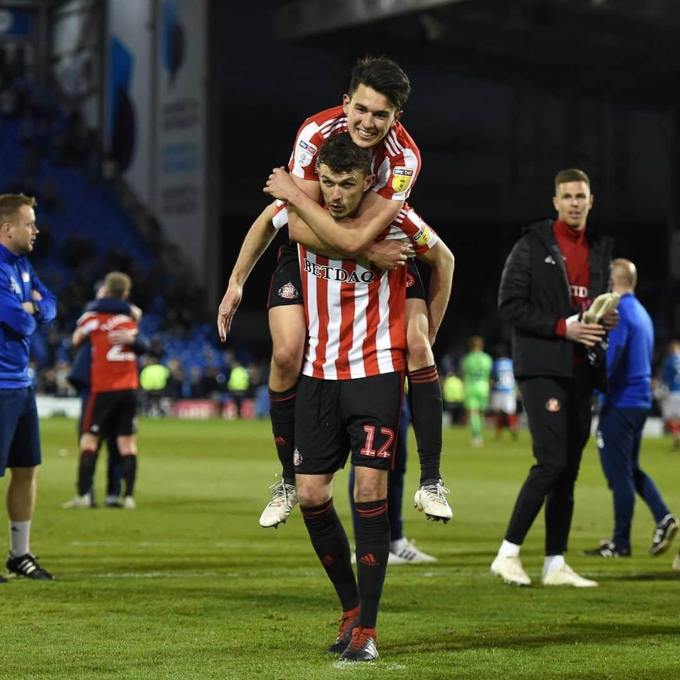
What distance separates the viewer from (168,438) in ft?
158

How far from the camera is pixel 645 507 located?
25.3 m

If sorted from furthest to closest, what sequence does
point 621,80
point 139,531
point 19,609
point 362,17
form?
point 621,80 → point 362,17 → point 139,531 → point 19,609

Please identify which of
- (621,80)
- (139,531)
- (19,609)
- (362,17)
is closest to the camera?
(19,609)

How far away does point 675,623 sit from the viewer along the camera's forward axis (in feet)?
38.8

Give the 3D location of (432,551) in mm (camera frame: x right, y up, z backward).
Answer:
(671, -1537, -18167)

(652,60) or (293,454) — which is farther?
(652,60)

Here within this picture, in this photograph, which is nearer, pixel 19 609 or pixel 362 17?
pixel 19 609

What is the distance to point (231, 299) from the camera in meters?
10.4

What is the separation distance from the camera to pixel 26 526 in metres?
14.5

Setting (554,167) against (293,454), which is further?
(554,167)

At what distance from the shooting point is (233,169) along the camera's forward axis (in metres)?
79.5

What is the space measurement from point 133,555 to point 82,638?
6384 mm

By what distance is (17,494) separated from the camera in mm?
14482

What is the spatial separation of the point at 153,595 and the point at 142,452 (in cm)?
2710

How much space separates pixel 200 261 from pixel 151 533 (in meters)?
58.1

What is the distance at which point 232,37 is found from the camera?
259 ft

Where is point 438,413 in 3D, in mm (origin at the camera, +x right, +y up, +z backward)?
(410, -308, -10391)

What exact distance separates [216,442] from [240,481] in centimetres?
1582

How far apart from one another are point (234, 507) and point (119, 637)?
13.8 metres

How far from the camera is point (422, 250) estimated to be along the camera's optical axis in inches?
407

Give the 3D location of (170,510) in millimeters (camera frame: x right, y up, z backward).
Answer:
(-1631, -1638, -24006)

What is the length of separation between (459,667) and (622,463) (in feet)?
27.4
